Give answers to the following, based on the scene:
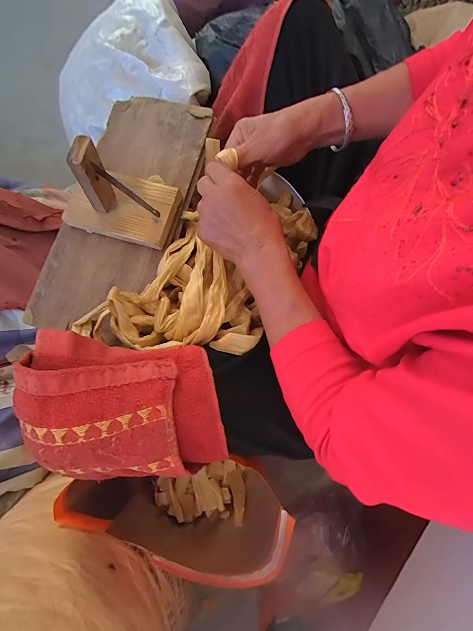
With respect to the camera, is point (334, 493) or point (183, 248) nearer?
point (183, 248)

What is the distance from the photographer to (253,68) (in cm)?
48.0

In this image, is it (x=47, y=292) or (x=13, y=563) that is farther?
(x=47, y=292)

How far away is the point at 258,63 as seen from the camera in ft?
1.541

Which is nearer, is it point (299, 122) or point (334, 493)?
point (299, 122)

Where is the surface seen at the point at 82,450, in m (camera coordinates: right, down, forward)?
(-0.126, 0.111, 0.262)

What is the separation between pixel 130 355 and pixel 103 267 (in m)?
0.183

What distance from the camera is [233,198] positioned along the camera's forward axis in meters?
0.322

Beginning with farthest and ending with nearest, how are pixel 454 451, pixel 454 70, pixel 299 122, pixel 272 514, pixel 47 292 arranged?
pixel 272 514 → pixel 47 292 → pixel 299 122 → pixel 454 70 → pixel 454 451

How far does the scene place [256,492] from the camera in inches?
21.38

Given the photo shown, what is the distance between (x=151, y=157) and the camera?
1.579ft

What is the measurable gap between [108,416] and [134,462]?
0.161ft

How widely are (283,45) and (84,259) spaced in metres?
0.407

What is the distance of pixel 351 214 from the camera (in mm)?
317

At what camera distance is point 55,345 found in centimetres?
28.3

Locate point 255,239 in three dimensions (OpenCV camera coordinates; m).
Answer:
(0.019, -0.077, 0.326)

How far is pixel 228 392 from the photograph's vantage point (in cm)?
33.6

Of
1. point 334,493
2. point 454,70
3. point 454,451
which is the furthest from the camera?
point 334,493

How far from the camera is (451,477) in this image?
0.476 feet

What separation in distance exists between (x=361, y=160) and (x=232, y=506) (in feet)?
1.859

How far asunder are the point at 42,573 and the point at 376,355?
0.404 metres

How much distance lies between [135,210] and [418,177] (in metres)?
0.340

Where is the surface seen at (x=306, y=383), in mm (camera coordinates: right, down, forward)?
(61, 59, 277)
